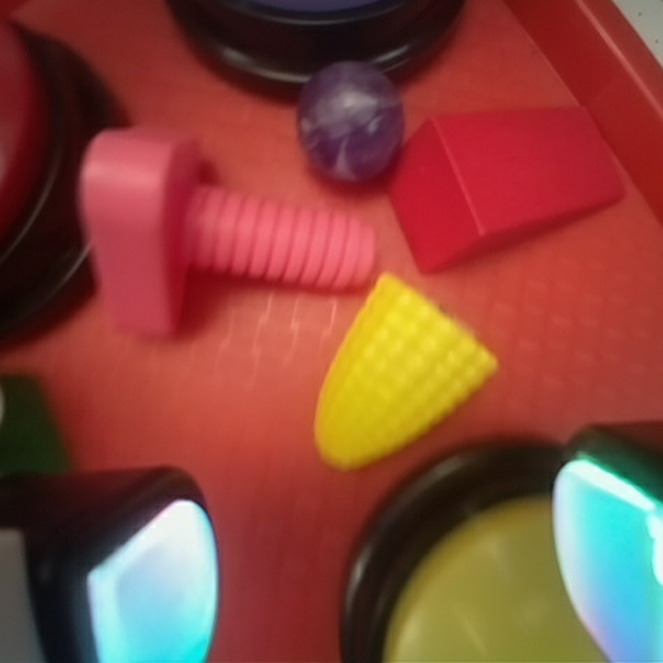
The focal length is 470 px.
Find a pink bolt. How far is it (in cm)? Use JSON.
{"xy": [153, 224], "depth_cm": 8.0}
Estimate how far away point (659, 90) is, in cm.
11.9
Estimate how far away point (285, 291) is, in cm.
12.0
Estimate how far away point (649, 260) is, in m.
0.132
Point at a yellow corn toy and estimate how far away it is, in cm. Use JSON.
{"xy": [406, 367], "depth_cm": 9.3}
